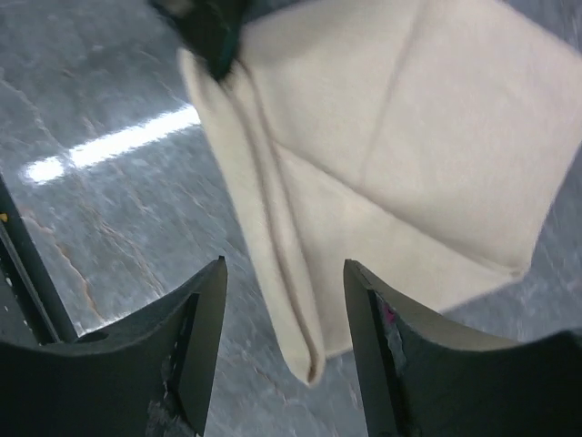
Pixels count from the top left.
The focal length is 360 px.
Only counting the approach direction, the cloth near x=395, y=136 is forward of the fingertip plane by 13.9 centimeters.
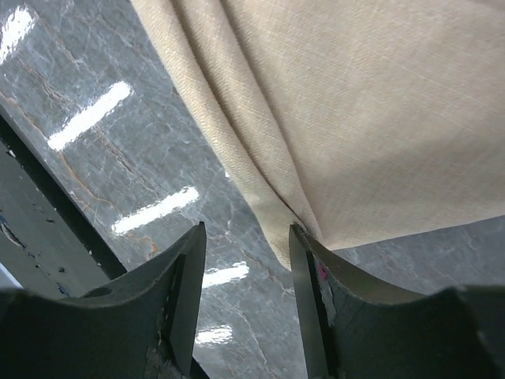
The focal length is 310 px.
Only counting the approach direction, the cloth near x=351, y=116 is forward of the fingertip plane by 2.9 centimeters.
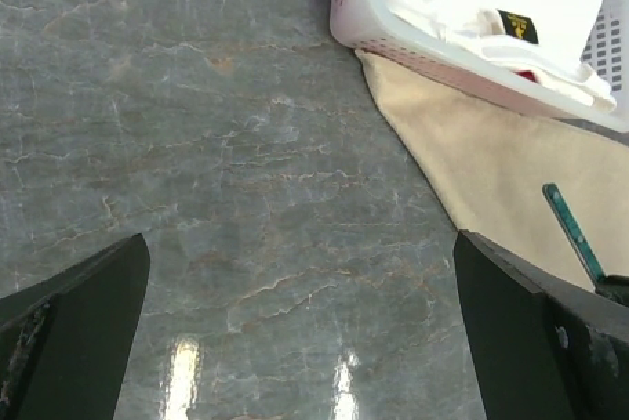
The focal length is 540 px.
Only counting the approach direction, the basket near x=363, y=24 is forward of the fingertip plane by 26.4 centimeters.
